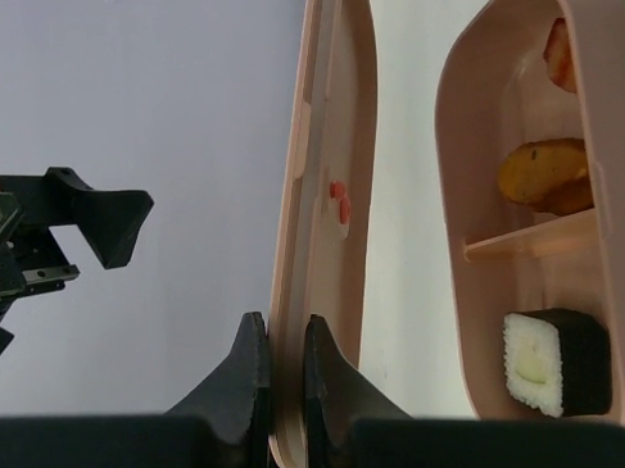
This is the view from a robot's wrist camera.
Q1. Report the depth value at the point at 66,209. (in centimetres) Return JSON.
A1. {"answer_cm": 39.1}

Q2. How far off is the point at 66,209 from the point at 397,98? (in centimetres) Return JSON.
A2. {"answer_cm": 28.2}

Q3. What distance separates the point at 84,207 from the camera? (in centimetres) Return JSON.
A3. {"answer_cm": 38.4}

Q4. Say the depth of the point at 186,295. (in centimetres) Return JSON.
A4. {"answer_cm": 76.3}

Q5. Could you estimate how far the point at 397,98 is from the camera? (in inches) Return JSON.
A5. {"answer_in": 16.7}

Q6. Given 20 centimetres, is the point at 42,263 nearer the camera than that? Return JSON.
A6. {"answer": false}

